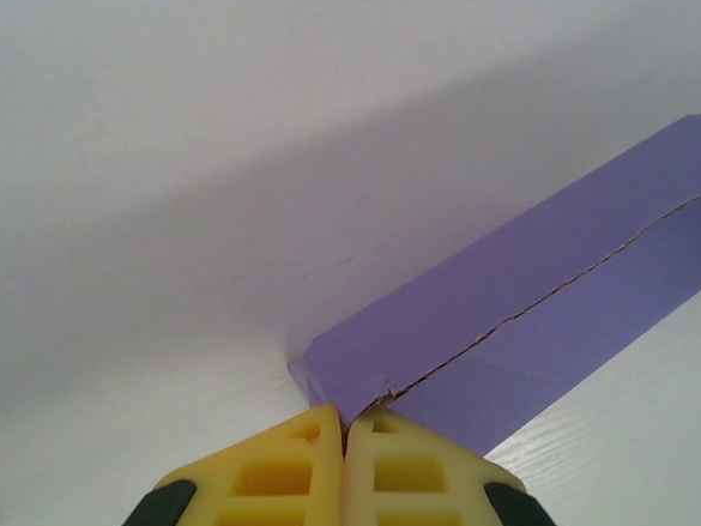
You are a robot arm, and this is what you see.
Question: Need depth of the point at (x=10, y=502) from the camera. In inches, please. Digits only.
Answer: 7

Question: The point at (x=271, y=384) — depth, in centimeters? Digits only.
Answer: 21

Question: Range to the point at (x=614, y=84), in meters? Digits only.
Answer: 0.27

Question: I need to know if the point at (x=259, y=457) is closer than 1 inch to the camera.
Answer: no

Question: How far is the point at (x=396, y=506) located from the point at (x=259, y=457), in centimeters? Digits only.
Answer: 2

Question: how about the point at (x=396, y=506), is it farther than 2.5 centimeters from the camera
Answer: yes

